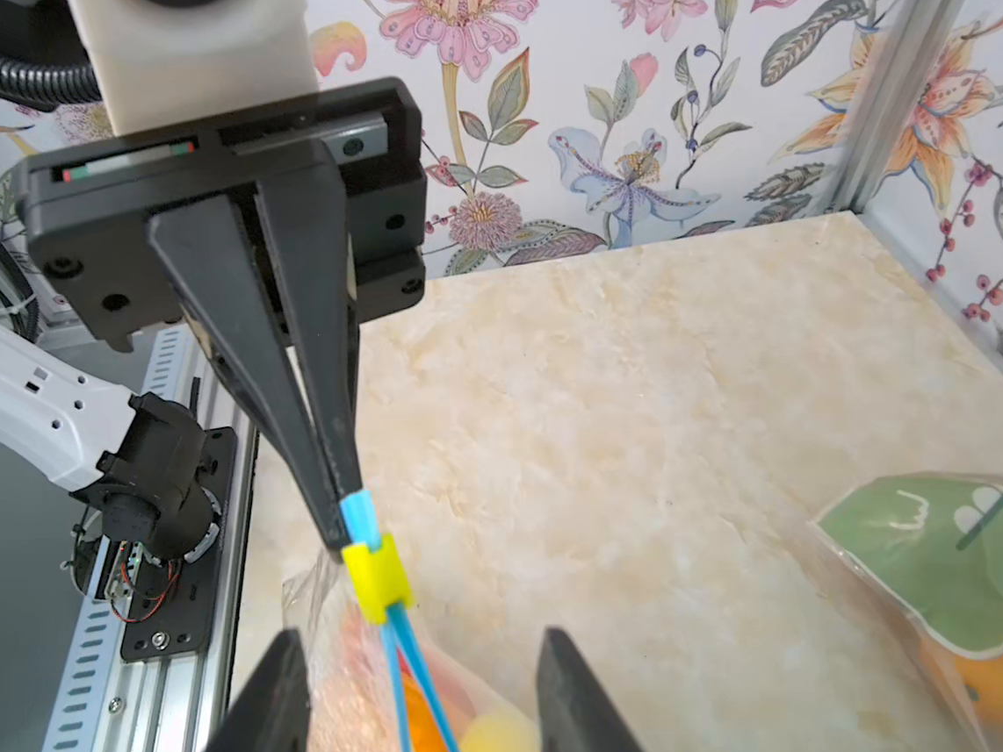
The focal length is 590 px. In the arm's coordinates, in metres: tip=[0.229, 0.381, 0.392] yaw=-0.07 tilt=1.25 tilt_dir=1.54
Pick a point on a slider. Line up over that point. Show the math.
Slider: at (370, 576)
Where the gripper would land: below the image
Gap right in the image ≈ -0.013 m
Gap up in the image ≈ 0.020 m
Image right, in the arm's axes = (cos(yaw), sin(yaw)) = (cos(-0.07), sin(-0.07)) = (0.998, -0.070)
Image up, in the arm's axes = (-sin(yaw), cos(yaw)) = (0.070, 0.998)
Move = gap right × image right + gap up × image up = -0.013 × (0.998, -0.070) + 0.020 × (0.070, 0.998) = (-0.012, 0.021) m
Goal = tip + move = (0.229, 0.381) + (-0.012, 0.021) = (0.217, 0.402) m
Distance to move = √((-0.012)² + 0.021²) = 0.024 m
Lined up before moving (within 0.02 m)? 0.024 ≥ 0.02, so no
